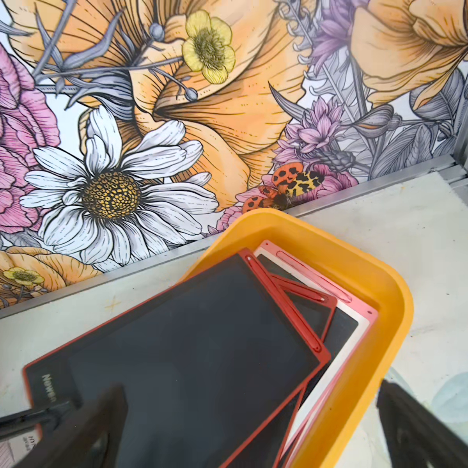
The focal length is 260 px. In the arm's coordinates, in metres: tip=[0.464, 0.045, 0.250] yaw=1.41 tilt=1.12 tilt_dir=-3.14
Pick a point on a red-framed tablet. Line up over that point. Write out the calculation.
Red-framed tablet: at (213, 353)
Spot straight below the gripper: (319, 430)
Error right in the image ≈ -0.078 m
Error up in the image ≈ 0.050 m
Image right, in the arm's axes = (cos(yaw), sin(yaw)) = (cos(1.41), sin(1.41)) = (0.160, 0.987)
Image up, in the arm's axes = (-sin(yaw), cos(yaw)) = (-0.987, 0.160)
Move = error right · image right + error up · image up = -0.078 · (0.160, 0.987) + 0.050 · (-0.987, 0.160) = (-0.062, -0.069) m
New position = tip + move = (0.464, 0.045) + (-0.062, -0.069) = (0.402, -0.024) m
Length of the move = √((-0.062)² + (-0.069)²) = 0.093 m
Lined up before moving (within 0.02 m)? 0.093 ≥ 0.02, so no
